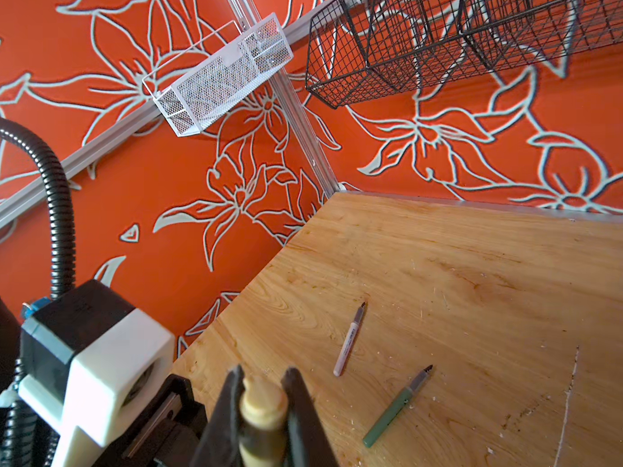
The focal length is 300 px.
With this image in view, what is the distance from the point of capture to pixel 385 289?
545 millimetres

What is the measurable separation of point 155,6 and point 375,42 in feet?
1.435

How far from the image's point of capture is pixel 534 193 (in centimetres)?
54.9

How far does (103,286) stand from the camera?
116 mm

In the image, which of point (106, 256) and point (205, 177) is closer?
point (106, 256)

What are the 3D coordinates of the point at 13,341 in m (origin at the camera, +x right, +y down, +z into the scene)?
(-0.159, 0.055, 0.142)

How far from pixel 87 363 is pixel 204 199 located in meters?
0.617

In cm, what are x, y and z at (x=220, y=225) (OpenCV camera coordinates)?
(-22.4, -1.9, 70.9)

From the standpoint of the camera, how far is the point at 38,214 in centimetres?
47.2

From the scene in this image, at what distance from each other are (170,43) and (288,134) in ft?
1.126

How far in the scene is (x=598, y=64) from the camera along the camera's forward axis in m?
0.396

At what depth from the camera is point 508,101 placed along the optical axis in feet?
1.569

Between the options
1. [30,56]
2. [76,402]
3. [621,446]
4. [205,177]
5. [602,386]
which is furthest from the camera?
[205,177]

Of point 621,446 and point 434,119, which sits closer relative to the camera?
point 621,446

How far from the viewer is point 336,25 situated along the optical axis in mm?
539

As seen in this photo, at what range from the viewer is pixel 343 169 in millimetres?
827

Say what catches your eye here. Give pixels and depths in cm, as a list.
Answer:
- pink pen (349, 341): 49.2 cm
- green pen (395, 411): 39.8 cm

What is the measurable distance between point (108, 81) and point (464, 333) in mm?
708
